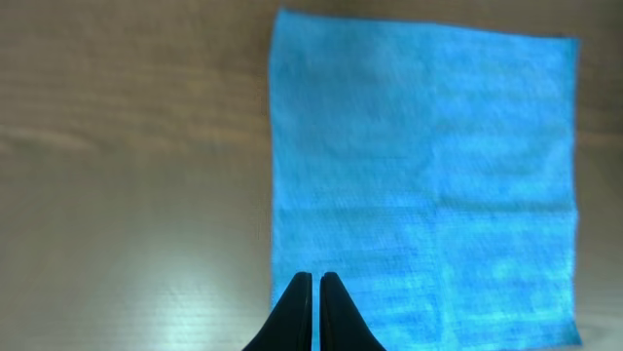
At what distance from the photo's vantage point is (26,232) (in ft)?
0.778

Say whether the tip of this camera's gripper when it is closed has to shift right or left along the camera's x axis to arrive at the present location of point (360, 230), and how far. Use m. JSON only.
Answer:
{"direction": "right", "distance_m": 0.042}

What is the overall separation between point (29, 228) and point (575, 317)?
1.632 feet

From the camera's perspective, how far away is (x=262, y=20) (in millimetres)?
270

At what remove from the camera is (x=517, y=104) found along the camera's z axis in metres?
0.309

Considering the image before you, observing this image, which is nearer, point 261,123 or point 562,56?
point 261,123

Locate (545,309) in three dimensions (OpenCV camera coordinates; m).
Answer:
(0.230, 0.132, 0.310)

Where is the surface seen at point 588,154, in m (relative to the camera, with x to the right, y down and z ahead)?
(0.283, -0.022, 0.322)

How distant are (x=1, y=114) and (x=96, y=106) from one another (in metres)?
0.065

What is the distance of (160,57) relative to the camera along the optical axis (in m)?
0.255

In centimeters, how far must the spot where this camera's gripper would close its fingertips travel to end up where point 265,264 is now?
18.0

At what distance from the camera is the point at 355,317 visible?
0.216ft

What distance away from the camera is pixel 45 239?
239 mm

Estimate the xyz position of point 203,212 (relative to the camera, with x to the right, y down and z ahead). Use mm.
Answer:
(-90, 29, 259)

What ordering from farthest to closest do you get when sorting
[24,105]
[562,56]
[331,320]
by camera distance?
[562,56] → [24,105] → [331,320]

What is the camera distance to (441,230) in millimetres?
292

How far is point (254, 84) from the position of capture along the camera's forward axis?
0.268 m

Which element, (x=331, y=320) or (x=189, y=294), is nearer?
(x=331, y=320)

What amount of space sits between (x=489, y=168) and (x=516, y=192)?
0.038 metres

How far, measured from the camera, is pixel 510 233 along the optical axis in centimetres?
30.4

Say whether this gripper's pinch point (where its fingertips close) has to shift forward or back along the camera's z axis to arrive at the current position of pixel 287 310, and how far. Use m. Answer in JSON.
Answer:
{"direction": "back", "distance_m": 0.027}

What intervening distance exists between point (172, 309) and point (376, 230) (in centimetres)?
18.2

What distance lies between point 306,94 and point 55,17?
203 millimetres

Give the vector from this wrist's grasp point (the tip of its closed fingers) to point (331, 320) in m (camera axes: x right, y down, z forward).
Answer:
(0.004, -0.004, -0.031)

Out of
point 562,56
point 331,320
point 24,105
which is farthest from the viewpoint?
point 562,56

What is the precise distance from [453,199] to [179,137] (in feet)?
0.814

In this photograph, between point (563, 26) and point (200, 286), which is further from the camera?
point (563, 26)
